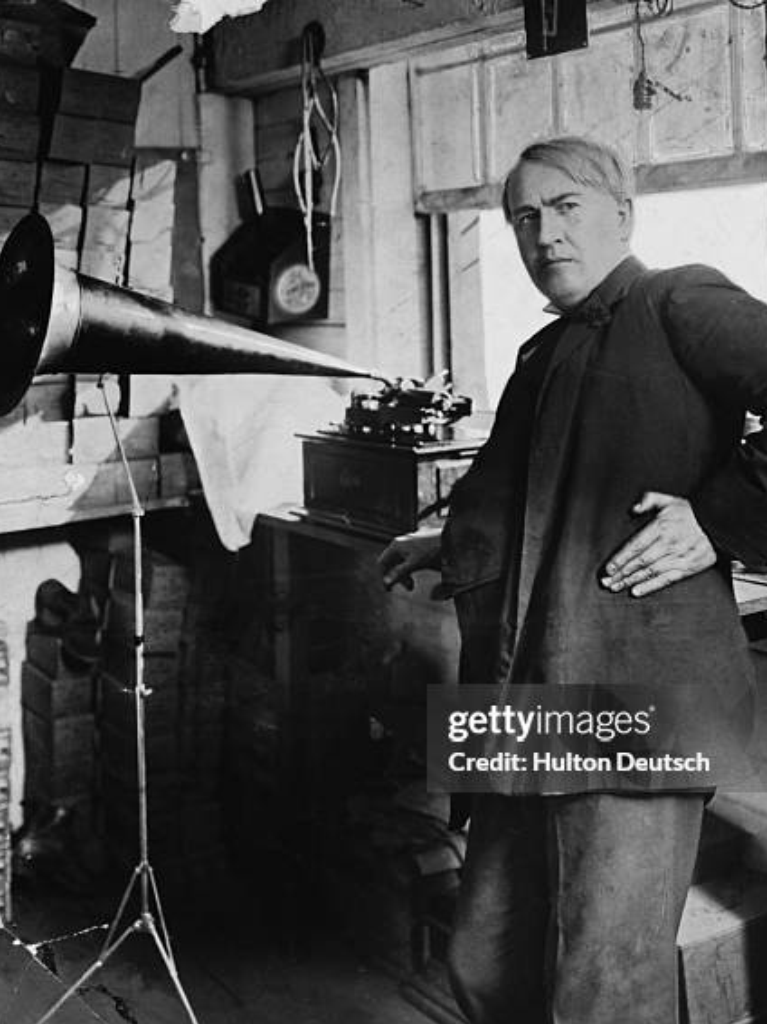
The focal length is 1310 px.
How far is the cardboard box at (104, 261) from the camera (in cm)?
446.1
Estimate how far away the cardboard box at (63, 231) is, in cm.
431.6
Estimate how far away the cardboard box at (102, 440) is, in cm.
456.6
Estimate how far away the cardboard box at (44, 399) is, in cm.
444.9
